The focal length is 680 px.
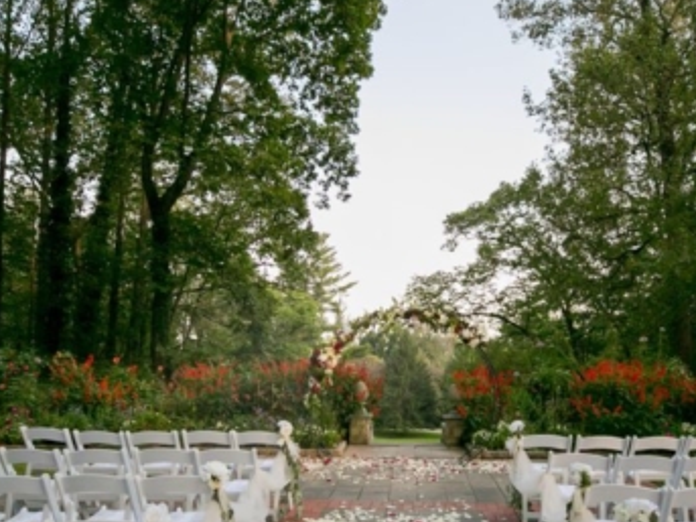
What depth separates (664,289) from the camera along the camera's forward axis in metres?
12.8

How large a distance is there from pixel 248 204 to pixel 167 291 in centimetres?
315

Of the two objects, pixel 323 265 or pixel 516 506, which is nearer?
pixel 516 506

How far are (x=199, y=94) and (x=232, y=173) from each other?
4.87 metres

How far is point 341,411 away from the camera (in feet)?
40.8

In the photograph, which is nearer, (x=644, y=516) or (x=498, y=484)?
(x=644, y=516)

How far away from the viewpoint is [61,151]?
1717cm

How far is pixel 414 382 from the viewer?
21453 millimetres

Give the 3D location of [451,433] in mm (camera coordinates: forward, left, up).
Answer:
(12182, -1919, -3189)

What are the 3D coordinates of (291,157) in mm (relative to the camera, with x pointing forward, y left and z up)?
(16542, 1292, 2389)

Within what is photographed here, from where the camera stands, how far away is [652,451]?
33.1 feet

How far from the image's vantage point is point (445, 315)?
12.4 m

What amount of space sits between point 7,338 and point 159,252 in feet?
23.4

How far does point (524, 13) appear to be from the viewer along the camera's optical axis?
17.5 metres

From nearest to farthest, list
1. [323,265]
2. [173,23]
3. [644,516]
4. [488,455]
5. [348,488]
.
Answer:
1. [644,516]
2. [348,488]
3. [488,455]
4. [173,23]
5. [323,265]

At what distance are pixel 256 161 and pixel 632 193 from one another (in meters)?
8.61

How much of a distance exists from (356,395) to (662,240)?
7134mm

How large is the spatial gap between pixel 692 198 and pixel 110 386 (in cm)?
1176

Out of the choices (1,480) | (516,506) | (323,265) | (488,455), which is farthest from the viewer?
(323,265)

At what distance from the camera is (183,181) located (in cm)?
1633

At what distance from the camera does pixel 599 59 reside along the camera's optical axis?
14.4 metres

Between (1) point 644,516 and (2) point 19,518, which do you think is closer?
(1) point 644,516

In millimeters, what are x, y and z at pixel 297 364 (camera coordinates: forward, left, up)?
(12453, 907, -1920)
